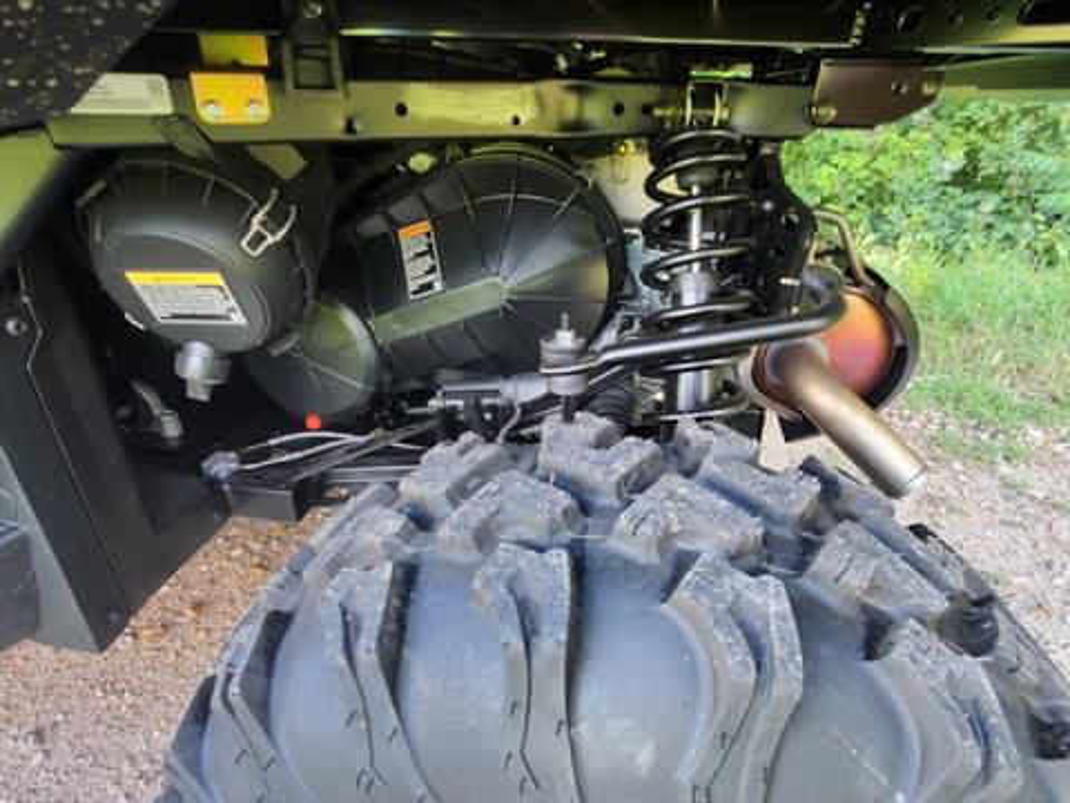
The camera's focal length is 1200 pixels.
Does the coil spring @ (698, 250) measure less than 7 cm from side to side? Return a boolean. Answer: false
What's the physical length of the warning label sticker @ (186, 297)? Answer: approx. 12.0 cm
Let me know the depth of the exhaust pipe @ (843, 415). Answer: approx. 118.9 cm
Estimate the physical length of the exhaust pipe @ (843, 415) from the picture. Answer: approx. 19.7 cm
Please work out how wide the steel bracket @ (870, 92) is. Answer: approx. 6.1 cm
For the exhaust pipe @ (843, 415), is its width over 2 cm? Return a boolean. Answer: true
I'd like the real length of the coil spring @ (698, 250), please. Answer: approx. 27.8 cm
